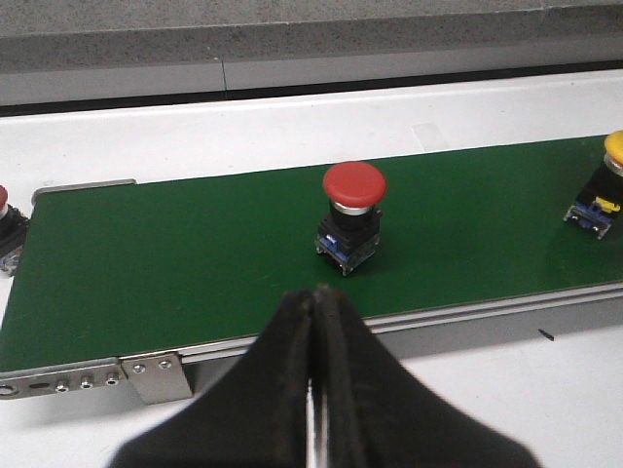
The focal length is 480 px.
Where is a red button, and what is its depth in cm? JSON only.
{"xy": [353, 184], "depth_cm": 29.0}
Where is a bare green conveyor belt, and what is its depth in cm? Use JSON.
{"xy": [163, 265], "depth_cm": 33.4}
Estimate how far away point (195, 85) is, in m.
0.559
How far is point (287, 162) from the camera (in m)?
0.508
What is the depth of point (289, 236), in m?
0.354
